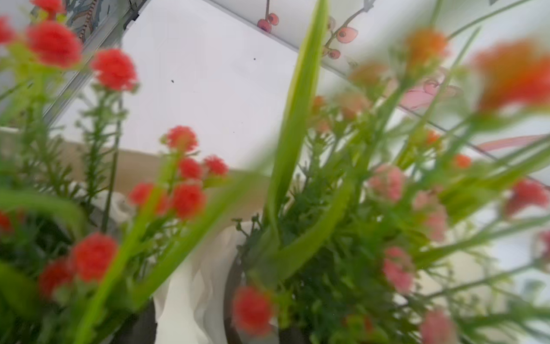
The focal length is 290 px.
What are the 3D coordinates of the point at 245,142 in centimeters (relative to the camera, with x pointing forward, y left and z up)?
(22.1, 2.4, 2.1)

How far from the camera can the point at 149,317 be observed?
84 mm

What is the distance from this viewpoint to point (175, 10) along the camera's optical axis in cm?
23.5

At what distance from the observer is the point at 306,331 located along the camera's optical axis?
0.277ft

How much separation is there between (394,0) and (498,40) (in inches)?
2.70

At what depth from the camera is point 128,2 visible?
0.27 meters

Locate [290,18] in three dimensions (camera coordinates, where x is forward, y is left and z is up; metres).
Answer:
(0.256, -0.012, 0.127)

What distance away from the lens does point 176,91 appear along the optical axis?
216 mm

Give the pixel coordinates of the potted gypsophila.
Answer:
(323, 258)

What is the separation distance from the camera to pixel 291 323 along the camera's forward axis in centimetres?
8.9

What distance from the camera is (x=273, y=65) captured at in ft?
0.81

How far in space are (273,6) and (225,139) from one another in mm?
123

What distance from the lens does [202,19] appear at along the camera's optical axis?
0.24 meters

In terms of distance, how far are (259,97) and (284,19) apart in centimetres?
7.7
